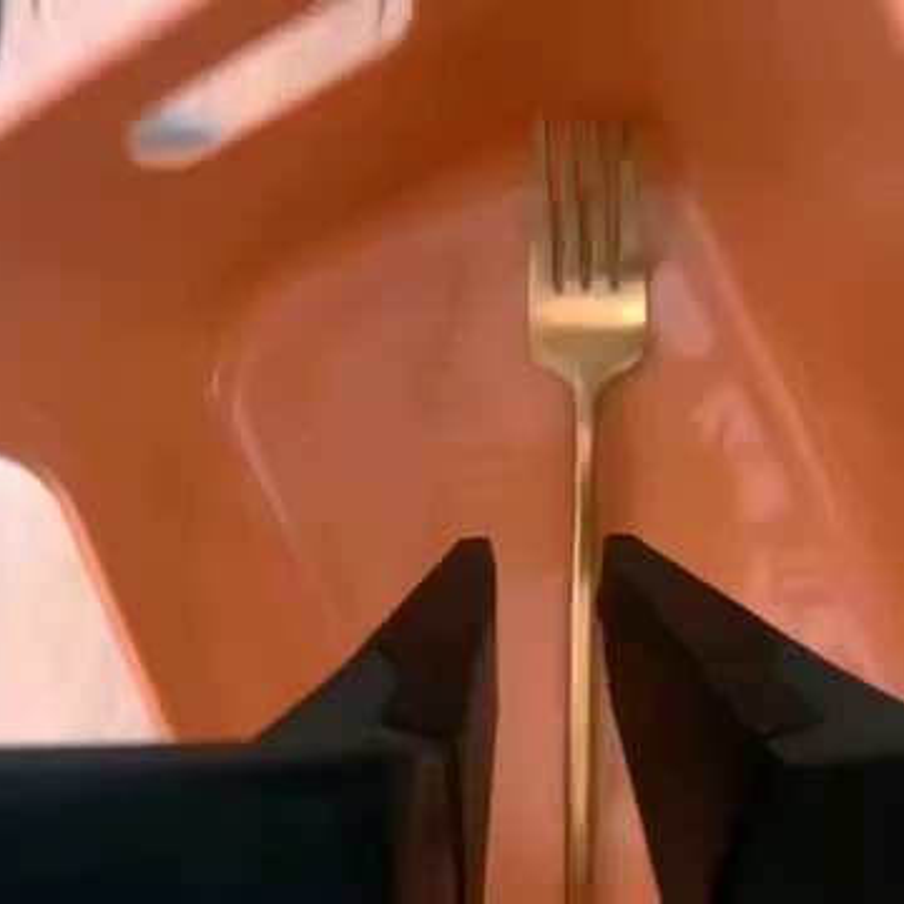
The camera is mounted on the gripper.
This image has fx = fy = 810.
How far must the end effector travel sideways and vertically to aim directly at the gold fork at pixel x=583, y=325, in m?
Right by 0.014 m, up by 0.024 m.
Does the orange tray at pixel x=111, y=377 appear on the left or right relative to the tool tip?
Left.
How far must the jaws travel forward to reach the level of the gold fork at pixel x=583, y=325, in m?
~0.063 m.
